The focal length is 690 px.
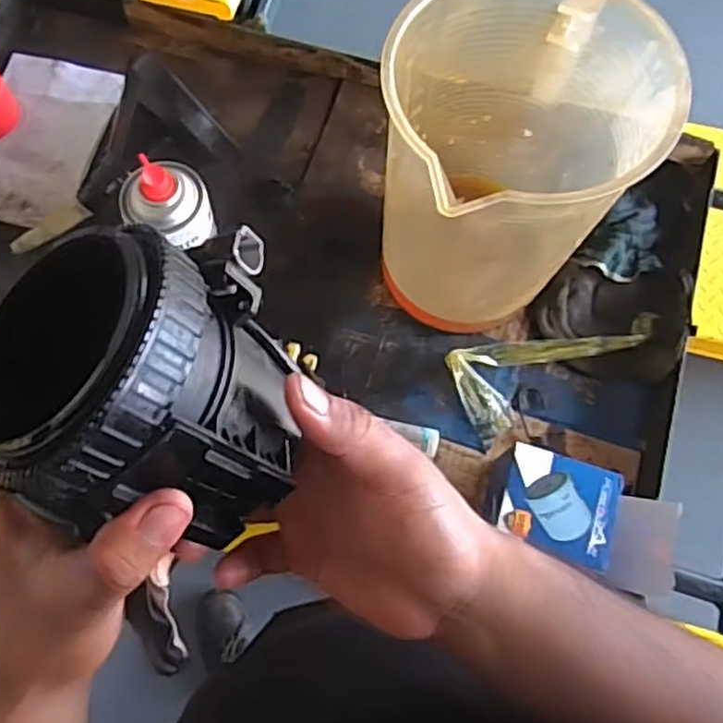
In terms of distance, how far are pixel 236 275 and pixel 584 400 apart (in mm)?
508

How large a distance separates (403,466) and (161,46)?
0.732 meters

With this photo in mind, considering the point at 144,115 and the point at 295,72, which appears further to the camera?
the point at 295,72

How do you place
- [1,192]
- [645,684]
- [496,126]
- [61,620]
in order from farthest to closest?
[1,192], [496,126], [645,684], [61,620]

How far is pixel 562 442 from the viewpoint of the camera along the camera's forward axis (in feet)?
2.194

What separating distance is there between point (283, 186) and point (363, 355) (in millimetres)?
210

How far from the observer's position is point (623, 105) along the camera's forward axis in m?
0.531

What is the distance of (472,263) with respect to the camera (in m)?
0.557

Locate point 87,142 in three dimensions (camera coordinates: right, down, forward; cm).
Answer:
(-30.9, -24.7, 74.7)

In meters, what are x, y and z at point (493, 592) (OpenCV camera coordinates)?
(0.054, 0.095, 0.298)

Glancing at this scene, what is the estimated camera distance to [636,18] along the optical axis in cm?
49.0

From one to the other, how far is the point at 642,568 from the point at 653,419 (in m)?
0.136

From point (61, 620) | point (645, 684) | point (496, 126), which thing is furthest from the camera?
point (496, 126)

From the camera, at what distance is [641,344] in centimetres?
67.7

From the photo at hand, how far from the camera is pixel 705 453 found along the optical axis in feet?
2.335

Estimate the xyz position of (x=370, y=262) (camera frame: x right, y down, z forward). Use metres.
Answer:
(0.008, -0.102, 0.709)

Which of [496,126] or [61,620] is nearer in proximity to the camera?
[61,620]

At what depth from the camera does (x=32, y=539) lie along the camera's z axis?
0.815 feet

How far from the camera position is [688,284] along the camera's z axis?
0.683 m

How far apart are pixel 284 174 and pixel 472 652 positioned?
1.844ft

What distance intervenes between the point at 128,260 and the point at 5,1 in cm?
77.8

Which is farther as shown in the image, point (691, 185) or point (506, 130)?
point (691, 185)

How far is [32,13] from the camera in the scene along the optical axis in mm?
806
